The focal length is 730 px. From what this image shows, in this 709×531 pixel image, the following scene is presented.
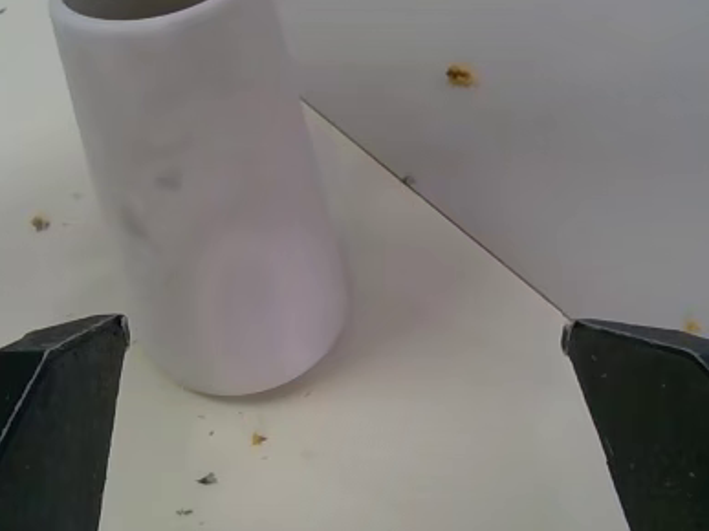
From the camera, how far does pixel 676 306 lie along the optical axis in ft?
0.947

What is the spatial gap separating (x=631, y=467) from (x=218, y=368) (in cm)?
17.5

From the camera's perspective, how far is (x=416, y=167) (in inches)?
13.84

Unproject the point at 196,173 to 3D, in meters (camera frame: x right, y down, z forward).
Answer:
(-0.043, -0.025, 0.194)

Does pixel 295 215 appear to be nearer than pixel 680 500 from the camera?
No

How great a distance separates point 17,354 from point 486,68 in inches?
14.76

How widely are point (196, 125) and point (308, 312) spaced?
0.083m

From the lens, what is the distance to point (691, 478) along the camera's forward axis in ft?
0.257

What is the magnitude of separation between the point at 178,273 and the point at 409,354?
0.098m

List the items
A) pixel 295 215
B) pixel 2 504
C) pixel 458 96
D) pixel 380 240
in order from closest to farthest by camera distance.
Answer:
pixel 2 504
pixel 295 215
pixel 380 240
pixel 458 96

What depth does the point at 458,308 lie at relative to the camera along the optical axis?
28.9 centimetres

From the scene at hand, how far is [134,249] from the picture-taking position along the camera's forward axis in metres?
0.217

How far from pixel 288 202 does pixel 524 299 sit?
0.388ft

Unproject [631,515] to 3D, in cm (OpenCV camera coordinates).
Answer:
(3.3, 3.0, 8.9)

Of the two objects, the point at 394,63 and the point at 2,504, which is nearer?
the point at 2,504

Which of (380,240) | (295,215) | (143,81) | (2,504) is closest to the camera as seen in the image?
(2,504)

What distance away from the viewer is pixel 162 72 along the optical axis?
17.5 cm

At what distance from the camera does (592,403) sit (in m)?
0.099

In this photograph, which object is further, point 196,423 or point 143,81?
point 196,423

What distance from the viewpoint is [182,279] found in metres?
0.218

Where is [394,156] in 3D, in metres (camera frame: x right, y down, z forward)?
(0.019, -0.053, 0.358)

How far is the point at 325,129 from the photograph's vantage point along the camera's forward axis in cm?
37.6

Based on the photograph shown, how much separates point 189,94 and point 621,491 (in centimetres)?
13.6
